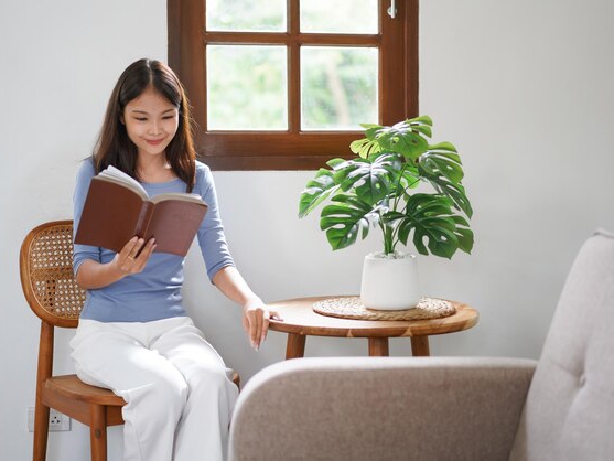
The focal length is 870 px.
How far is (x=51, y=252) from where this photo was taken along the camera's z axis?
7.40 feet

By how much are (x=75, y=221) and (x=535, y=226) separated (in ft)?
4.36

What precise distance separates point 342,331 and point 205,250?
507mm

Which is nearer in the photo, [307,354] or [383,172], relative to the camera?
[383,172]

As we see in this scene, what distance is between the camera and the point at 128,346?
1.97 meters

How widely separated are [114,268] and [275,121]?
796 millimetres

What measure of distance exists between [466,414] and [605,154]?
1413 mm

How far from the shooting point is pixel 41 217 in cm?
240

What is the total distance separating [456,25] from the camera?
253 cm

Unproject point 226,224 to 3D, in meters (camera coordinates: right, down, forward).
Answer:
(-0.23, -0.02, 2.48)

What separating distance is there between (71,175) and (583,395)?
5.10ft

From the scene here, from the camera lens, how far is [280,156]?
98.9 inches

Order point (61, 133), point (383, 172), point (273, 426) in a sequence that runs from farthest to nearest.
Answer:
point (61, 133)
point (383, 172)
point (273, 426)

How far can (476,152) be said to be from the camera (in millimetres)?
2547

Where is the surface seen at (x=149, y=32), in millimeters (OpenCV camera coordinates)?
(-434, -545, 2401)

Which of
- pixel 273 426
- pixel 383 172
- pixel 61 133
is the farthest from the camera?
pixel 61 133

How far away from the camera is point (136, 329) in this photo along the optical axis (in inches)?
81.7

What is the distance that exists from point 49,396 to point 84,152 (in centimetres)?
69

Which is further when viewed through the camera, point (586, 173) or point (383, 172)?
point (586, 173)

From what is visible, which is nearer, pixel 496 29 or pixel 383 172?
pixel 383 172

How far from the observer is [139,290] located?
83.8 inches

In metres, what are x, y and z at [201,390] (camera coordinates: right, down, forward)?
(-0.23, 0.34, 1.87)

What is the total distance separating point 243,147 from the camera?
250cm
